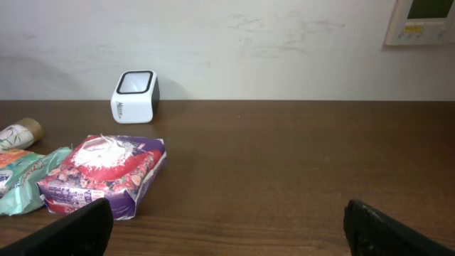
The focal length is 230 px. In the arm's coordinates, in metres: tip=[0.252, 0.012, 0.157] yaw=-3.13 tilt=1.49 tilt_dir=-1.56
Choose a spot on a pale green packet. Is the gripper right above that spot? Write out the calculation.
Pale green packet: pixel (21, 201)
Where the gripper would land: below the image
Offset right in the image ≈ -0.258 m
Offset up in the image ≈ 0.135 m
Image right, in the arm's axes = (cos(yaw), sin(yaw)) = (cos(-3.13), sin(-3.13)) = (-1.000, -0.012)
Image up, in the arm's axes = (-sin(yaw), cos(yaw)) = (0.012, -1.000)
Move = offset right · image right + offset up · image up = -0.258 · (-1.000, -0.012) + 0.135 · (0.012, -1.000) = (0.260, -0.132) m
New position = tip + move = (0.252, 0.012) + (0.260, -0.132) = (0.512, -0.120) m
Distance to move = √(0.260² + (-0.132)²) = 0.292 m
Lined up (within 0.02 m)? 0.292 ≥ 0.02, so no
